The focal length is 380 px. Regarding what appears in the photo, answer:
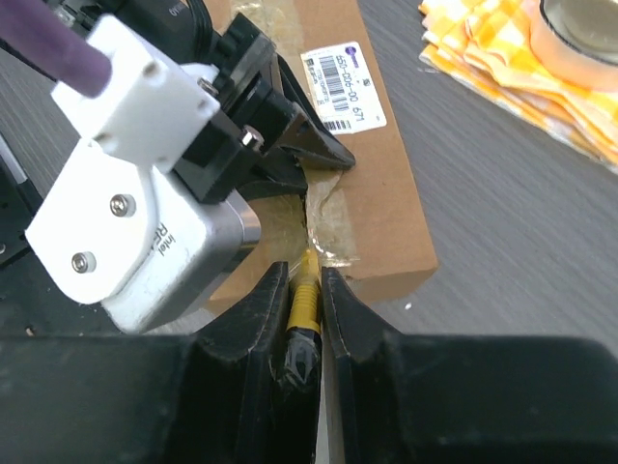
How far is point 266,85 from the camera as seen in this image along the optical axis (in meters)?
0.127

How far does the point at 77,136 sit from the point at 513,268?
0.424m

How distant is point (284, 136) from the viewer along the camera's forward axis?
0.160 metres

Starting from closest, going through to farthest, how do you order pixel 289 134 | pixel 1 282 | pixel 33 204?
pixel 289 134
pixel 1 282
pixel 33 204

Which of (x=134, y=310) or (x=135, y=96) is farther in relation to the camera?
(x=134, y=310)

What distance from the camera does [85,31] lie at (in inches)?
4.97

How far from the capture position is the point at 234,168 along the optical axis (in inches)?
3.39

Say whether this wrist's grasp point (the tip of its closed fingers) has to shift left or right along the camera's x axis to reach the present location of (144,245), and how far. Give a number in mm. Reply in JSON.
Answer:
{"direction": "left", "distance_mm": 34}

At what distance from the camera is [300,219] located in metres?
0.231

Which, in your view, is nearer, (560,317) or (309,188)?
(309,188)

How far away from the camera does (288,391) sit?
0.302 feet

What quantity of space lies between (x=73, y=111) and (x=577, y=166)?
0.394 meters

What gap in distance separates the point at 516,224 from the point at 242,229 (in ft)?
0.979

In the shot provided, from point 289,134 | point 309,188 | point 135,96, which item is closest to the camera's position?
point 135,96

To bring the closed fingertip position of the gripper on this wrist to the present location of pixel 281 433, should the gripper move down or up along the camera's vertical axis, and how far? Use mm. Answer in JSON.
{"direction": "down", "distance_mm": 28}

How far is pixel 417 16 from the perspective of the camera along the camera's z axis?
0.405 meters

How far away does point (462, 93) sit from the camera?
37.0 cm

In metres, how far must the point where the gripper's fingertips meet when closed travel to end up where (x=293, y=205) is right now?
0.092

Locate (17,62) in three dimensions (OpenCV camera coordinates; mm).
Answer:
(-320, -185, 410)

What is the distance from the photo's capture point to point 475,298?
0.303m

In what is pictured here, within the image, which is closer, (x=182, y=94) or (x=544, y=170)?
(x=182, y=94)

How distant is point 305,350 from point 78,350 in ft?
0.241

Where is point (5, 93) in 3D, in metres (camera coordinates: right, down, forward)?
(-0.324, -0.147, 0.397)

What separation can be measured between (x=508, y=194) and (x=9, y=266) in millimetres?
444

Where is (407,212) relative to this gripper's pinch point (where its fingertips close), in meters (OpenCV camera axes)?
(0.062, -0.030, 0.082)

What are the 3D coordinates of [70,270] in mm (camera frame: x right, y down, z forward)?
(-59, 9, 92)

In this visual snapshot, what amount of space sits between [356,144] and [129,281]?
18.9 cm
